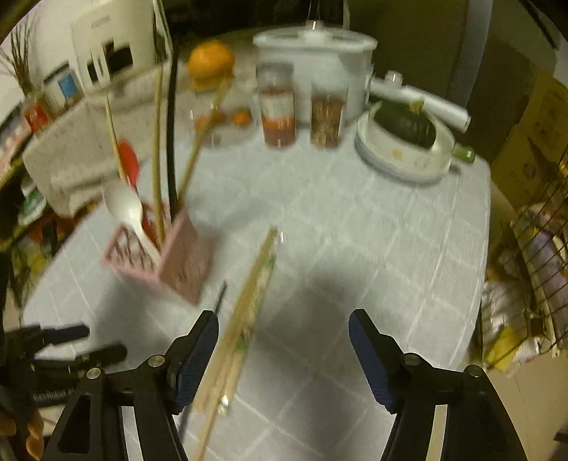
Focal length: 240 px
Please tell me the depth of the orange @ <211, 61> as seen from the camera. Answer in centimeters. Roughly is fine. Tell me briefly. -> The z-distance from the camera to the orange @ <211, 61> is 29 centimeters.
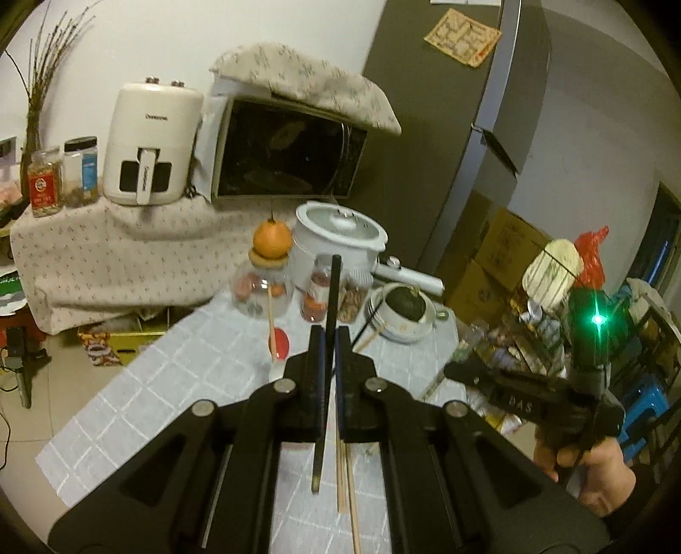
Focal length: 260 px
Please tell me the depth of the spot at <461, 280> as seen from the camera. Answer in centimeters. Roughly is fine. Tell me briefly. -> The z-distance from the camera to the spot at <461, 280> is 121 centimeters.
